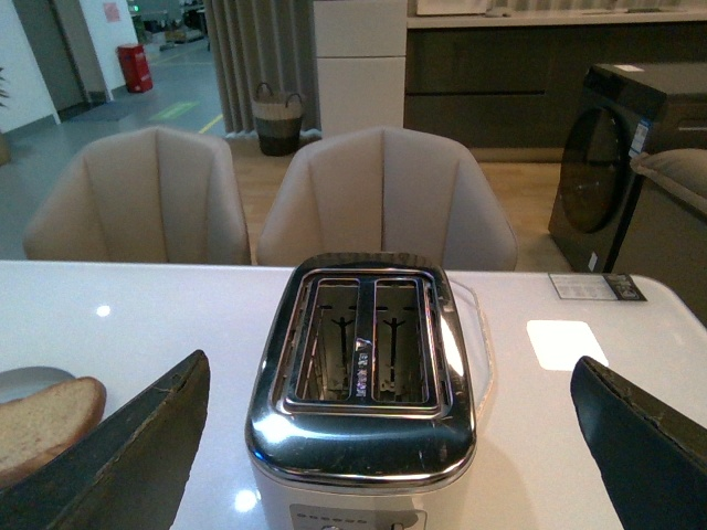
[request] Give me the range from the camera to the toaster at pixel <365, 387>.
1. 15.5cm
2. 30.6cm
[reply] 2
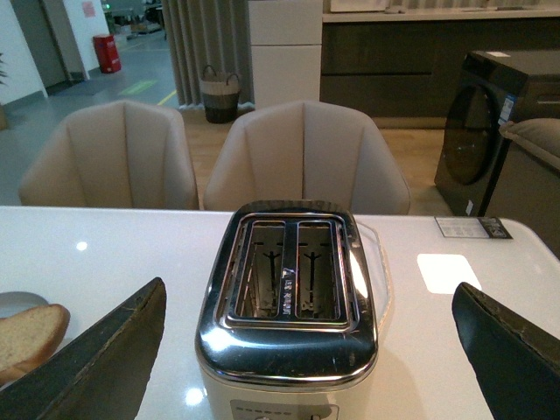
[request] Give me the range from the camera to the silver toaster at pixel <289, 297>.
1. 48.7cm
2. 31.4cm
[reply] 2
